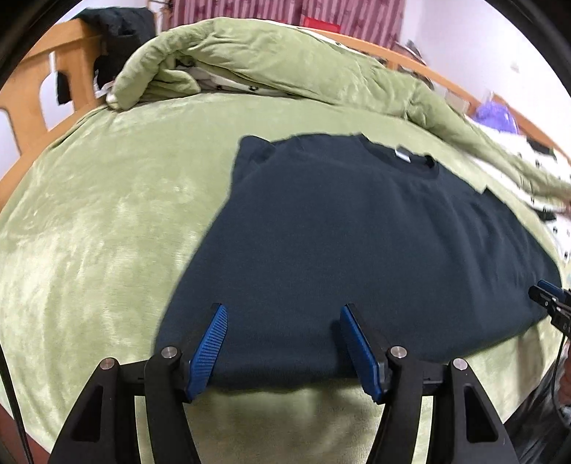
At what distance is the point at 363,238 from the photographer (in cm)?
17.2

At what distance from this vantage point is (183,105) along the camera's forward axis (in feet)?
1.472

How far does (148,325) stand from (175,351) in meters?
0.080

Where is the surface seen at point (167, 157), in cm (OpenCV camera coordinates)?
(-16.5, -10.8, 27.5)

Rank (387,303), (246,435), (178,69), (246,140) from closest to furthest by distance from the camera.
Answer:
(246,435) → (387,303) → (246,140) → (178,69)

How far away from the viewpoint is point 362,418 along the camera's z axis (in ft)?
0.323

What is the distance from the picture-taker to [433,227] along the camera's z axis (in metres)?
0.190

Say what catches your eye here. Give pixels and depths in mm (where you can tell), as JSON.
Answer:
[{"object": "black garment", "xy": [118, 24]}, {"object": "green bed cover", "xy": [96, 223], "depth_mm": 182}]

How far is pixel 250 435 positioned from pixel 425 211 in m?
0.248

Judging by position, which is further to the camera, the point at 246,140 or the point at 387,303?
the point at 246,140

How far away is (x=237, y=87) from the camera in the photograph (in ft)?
1.725

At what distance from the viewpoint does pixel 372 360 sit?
0.068 meters

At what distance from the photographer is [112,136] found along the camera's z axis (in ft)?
1.089

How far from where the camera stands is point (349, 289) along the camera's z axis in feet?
0.468

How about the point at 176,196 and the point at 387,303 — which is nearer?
the point at 387,303

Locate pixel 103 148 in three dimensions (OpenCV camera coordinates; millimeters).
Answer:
(-338, -165, 299)

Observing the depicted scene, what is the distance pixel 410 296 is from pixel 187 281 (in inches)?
6.18

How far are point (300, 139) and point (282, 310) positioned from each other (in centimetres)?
25.1
